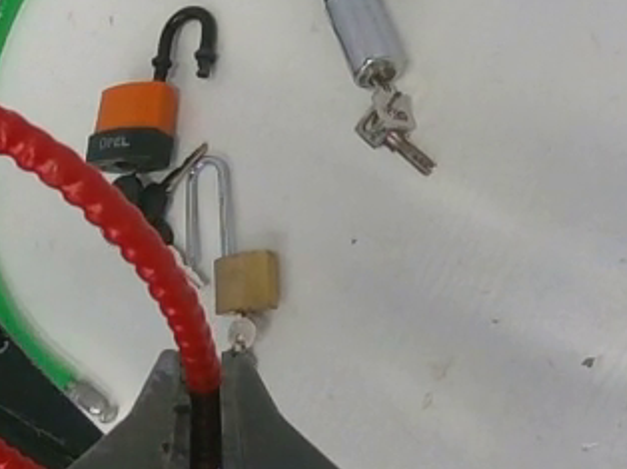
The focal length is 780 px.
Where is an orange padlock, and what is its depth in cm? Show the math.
Location: (130, 140)
Edges: (118, 171), (190, 7)
Span in pixels = √((190 − 118)² + (171 − 7)²) = 179 px
Real span ≈ 9.0 cm
Distance = focal length × real span / span in pixels = 780 × 9.0 / 179 = 39.2 cm
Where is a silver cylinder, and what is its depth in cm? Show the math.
Location: (358, 14)
Edges: (341, 44), (391, 24)
Span in pixels = √((391 − 341)² + (44 − 24)²) = 54 px
Real span ≈ 2.2 cm
Distance = focal length × real span / span in pixels = 780 × 2.2 / 54 = 31.8 cm
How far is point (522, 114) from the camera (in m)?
0.292
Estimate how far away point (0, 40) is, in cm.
48.5
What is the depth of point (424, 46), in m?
0.319
